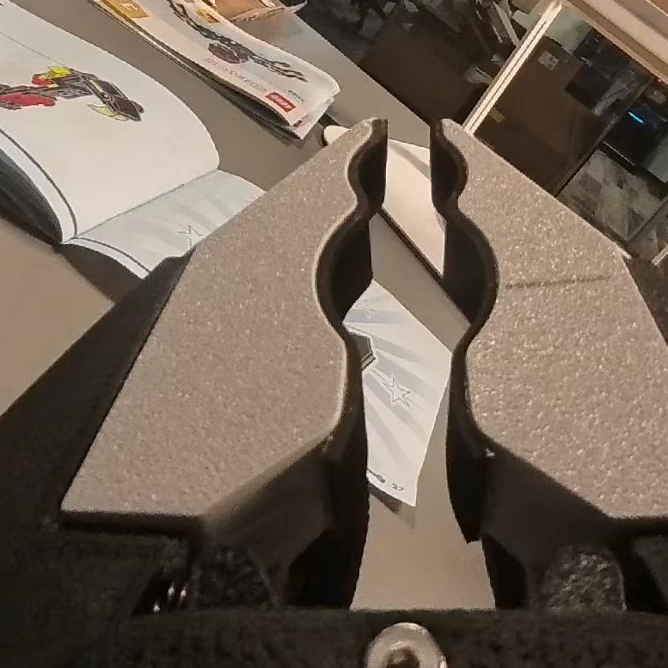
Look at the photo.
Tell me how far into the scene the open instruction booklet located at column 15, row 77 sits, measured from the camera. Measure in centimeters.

24.4 cm.

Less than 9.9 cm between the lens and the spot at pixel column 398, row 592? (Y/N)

N.

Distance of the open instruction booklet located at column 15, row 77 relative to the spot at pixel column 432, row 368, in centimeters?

19.0 cm.

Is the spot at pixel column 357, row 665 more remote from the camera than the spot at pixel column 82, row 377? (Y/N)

N.

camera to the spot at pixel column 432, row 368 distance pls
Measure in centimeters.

28.9 cm.

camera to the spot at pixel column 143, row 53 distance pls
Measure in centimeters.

34.6 cm.

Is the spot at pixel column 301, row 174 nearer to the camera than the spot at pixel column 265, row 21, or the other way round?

The spot at pixel column 301, row 174.

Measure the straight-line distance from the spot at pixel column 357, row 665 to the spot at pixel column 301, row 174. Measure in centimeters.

7.5 cm.

